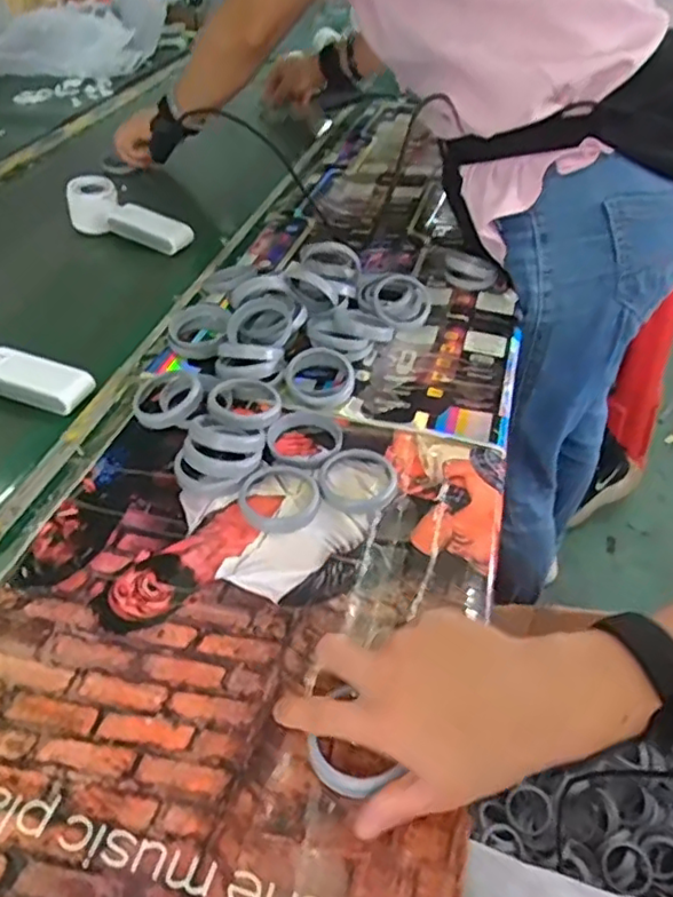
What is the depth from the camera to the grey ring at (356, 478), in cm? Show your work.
Edges: (317, 482), (398, 482)
True size across the view ≈ 6.1 cm
Size in pixels = 398 - 317 = 81 px
Focal length ≈ 690 px
Distance = focal length · true size / size in pixels = 690 · 6.1 / 81 = 52.0 cm
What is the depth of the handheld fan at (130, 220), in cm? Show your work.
Edges: (65, 199), (194, 232)
True size across the view ≈ 16.2 cm
Size in pixels = √((194 - 65)² + (232 - 199)²) = 133 px
Distance = focal length · true size / size in pixels = 690 · 16.2 / 133 = 84.0 cm
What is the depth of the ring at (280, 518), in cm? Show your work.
Edges: (237, 499), (321, 499)
True size across the view ≈ 6.1 cm
Size in pixels = 321 - 237 = 84 px
Distance = focal length · true size / size in pixels = 690 · 6.1 / 84 = 50.1 cm
